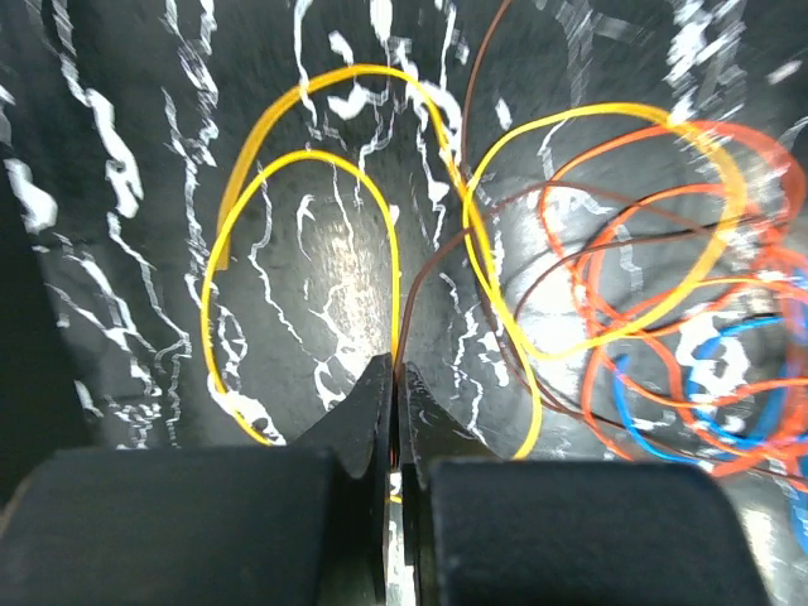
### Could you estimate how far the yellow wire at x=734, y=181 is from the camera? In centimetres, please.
19.1

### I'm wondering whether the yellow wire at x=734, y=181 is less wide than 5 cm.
No

